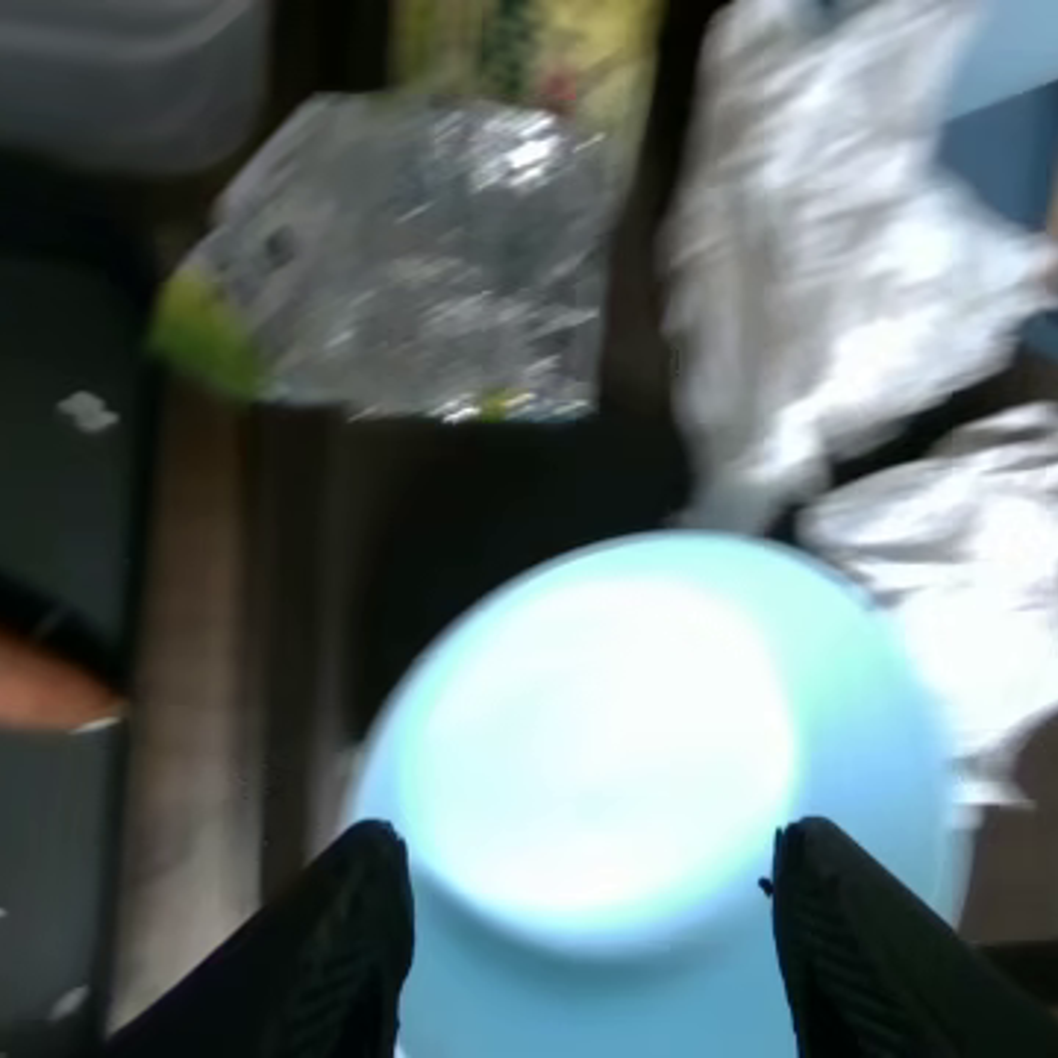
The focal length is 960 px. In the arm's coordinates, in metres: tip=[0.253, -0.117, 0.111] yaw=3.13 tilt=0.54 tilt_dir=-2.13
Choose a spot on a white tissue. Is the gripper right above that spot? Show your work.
White tissue: pixel (965, 530)
Going straight down, the gripper lands at: (425, 693)
Offset right in the image: about 0.108 m
Offset up in the image: about 0.034 m
Image right, in the arm's axes = (cos(yaw), sin(yaw)) = (cos(3.13), sin(3.13)) = (-1.000, 0.012)
Image up, in the arm's axes = (-sin(yaw), cos(yaw)) = (-0.012, -1.000)
Move = offset right * image right + offset up * image up = 0.108 * (-1.000, 0.012) + 0.034 * (-0.012, -1.000) = (-0.108, -0.033) m
Target = tip + move = (0.253, -0.117) + (-0.108, -0.033) = (0.145, -0.150) m
Distance to move = sqrt((-0.108)^2 + (-0.033)^2) = 0.113 m
Lined up (within 0.02 m)? 0.113 >= 0.02, so no
